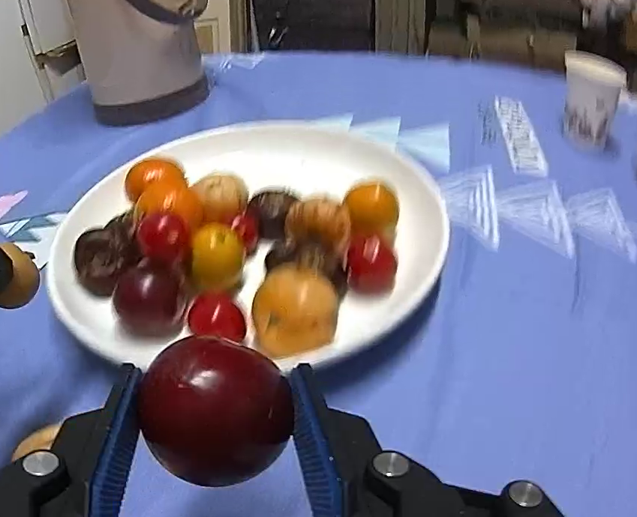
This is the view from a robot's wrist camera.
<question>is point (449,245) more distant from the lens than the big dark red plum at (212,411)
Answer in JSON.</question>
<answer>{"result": true}</answer>
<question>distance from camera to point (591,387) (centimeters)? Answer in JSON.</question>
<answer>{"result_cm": 21.7}</answer>
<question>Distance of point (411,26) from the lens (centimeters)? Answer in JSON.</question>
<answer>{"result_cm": 129.1}</answer>
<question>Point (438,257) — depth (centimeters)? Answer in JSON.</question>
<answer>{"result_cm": 24.7}</answer>
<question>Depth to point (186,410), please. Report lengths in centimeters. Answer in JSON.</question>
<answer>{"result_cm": 9.8}</answer>
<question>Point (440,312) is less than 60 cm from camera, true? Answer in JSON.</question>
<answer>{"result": true}</answer>
